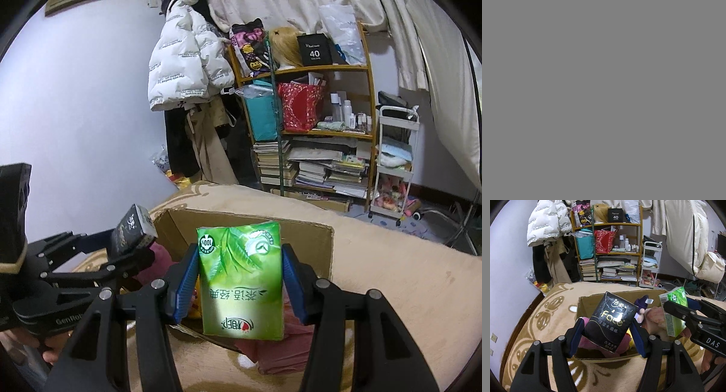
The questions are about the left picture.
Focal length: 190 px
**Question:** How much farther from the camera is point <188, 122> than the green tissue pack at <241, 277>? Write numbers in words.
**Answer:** ninety centimetres

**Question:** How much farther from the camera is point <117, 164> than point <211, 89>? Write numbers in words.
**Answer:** sixteen centimetres

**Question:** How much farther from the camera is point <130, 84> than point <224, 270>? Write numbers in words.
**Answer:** eighty centimetres

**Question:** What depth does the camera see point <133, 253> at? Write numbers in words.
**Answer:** thirteen centimetres

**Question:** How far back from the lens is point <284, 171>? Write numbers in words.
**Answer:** one hundred two centimetres

